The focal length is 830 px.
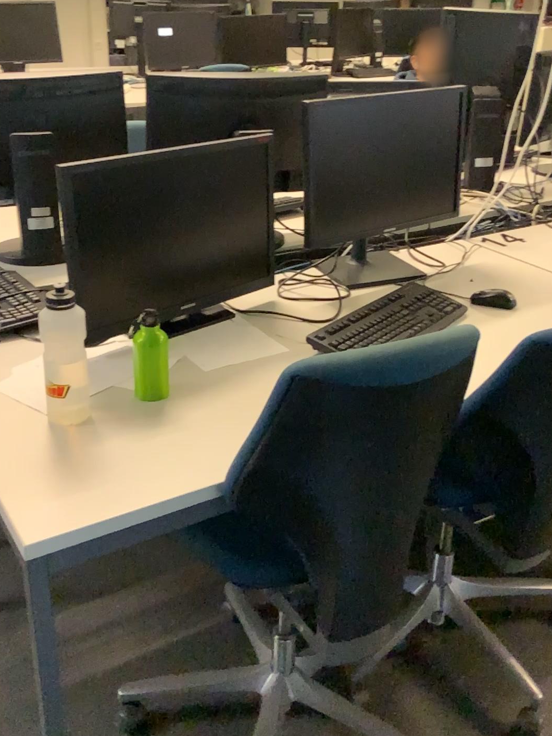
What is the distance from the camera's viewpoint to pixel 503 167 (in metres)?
2.46

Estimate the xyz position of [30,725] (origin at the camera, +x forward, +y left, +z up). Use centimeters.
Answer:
(180, 51, -75)

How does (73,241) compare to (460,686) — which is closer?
(73,241)

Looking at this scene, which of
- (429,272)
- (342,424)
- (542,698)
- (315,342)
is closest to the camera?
(342,424)

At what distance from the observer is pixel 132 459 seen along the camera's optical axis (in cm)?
138

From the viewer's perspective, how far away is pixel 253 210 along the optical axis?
196cm

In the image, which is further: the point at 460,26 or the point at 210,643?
the point at 460,26

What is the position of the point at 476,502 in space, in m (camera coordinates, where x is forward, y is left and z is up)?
(1.74, -0.41, -0.28)

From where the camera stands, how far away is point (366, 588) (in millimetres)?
1402

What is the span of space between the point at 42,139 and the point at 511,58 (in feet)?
5.30

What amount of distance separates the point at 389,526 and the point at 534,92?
1529 mm

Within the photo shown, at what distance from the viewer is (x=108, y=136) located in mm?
2275

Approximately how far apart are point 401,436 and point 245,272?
0.86 m

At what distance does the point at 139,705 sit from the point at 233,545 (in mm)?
501

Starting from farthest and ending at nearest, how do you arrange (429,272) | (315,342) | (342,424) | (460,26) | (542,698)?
(460,26)
(429,272)
(542,698)
(315,342)
(342,424)

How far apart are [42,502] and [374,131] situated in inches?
50.6

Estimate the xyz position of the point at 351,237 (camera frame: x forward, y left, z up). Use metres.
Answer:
(2.14, -0.19, 0.34)

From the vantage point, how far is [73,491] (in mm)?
1301

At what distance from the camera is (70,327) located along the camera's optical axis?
1.43 meters

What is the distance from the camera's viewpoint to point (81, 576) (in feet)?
7.25

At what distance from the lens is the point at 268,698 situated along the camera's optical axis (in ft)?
5.79

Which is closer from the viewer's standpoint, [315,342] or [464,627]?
[315,342]

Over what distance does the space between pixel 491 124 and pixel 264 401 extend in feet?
6.80
